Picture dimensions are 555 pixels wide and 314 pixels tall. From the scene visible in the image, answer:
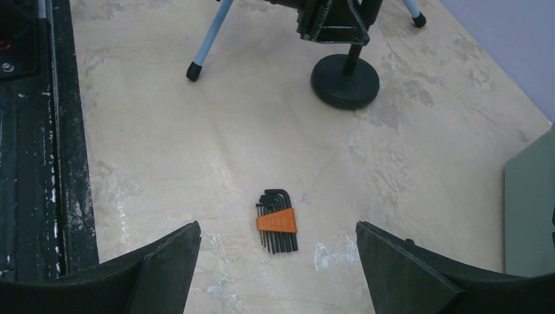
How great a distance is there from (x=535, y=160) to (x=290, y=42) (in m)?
0.401

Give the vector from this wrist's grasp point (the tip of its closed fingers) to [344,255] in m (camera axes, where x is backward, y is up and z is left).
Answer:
(-0.202, -0.081, -0.078)

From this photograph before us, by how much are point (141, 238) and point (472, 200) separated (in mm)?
441

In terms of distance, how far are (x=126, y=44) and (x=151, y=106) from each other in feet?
0.460

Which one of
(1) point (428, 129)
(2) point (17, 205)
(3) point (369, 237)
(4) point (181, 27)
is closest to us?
(3) point (369, 237)

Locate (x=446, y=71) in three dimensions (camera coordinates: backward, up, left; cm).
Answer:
(-50.3, 15.9, -29.3)

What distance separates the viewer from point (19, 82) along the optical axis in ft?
1.369

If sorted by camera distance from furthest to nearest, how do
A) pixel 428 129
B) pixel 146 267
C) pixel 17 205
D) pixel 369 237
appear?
pixel 428 129 → pixel 17 205 → pixel 369 237 → pixel 146 267

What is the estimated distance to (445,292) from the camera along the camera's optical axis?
0.069 metres

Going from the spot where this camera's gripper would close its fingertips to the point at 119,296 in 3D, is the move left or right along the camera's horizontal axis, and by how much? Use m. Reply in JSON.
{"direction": "left", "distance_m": 0.039}

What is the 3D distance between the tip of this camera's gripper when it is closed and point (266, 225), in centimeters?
19.8

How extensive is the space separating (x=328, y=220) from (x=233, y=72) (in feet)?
0.916

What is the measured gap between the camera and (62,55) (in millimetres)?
454

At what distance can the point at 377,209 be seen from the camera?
37.8cm

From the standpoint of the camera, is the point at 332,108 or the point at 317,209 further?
the point at 332,108

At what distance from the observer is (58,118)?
404mm

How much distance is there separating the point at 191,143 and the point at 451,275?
37.4cm

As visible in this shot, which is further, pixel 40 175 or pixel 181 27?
pixel 181 27

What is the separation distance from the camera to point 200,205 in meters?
0.363

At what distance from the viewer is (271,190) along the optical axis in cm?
36.0

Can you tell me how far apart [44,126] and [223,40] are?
11.76 inches

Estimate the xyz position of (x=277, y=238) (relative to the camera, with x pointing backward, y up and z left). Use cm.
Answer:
(-34.0, -9.3, 0.6)

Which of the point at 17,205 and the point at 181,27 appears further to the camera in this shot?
the point at 181,27

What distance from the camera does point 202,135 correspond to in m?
0.407

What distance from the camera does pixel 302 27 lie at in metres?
0.341

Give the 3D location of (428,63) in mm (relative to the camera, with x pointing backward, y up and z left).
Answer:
(-510, 176, -264)

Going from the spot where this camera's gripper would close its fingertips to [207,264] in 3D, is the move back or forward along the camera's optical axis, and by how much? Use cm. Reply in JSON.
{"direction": "forward", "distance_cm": 18.6}
